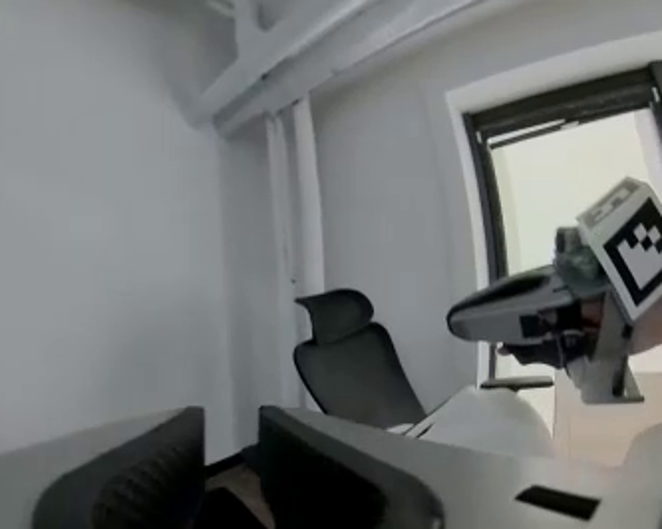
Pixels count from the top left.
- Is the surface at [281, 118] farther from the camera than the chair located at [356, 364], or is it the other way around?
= surface at [281, 118]
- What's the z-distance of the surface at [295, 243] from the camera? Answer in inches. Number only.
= 58.3
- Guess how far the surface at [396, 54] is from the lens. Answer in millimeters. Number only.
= 1319
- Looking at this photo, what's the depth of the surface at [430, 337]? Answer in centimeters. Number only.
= 130.5
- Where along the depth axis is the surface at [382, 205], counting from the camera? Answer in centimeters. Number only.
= 142.4
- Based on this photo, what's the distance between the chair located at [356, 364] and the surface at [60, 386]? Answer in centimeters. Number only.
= 119.9
